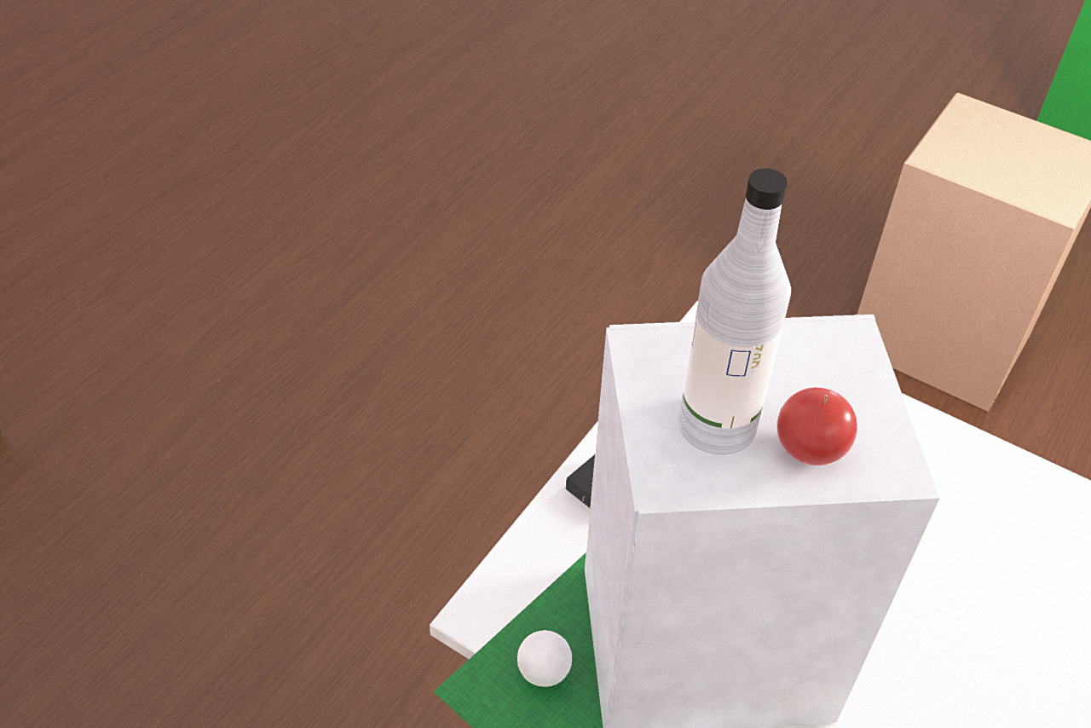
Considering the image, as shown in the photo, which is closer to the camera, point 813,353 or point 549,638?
point 813,353

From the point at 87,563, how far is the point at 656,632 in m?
1.724

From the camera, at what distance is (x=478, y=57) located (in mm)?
3865

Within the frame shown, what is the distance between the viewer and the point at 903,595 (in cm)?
157.6

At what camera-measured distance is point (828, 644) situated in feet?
4.278

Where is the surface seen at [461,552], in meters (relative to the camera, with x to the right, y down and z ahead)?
(-0.183, 0.411, 2.617)

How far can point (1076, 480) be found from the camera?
170.9cm

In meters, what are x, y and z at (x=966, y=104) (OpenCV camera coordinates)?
(0.962, -0.594, 2.751)

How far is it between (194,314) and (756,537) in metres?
2.246

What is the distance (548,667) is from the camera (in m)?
1.433

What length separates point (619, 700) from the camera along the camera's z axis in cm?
136.5

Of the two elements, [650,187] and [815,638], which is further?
[650,187]

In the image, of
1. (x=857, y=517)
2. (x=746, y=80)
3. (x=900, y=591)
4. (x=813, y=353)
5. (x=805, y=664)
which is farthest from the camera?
(x=746, y=80)

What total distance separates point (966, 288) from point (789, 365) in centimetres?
167.6

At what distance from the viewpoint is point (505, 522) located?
267.2 cm

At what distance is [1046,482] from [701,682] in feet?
2.201

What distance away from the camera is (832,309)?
314.2 centimetres
